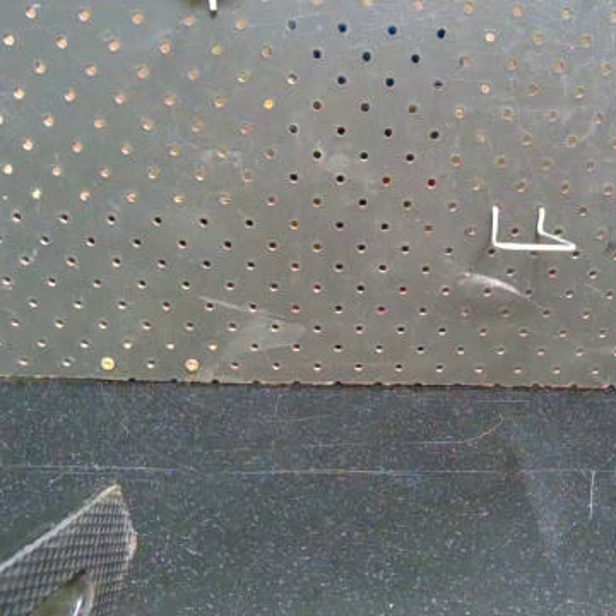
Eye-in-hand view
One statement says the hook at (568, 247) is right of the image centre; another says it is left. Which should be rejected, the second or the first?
the second
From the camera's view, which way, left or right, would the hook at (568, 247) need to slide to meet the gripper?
left
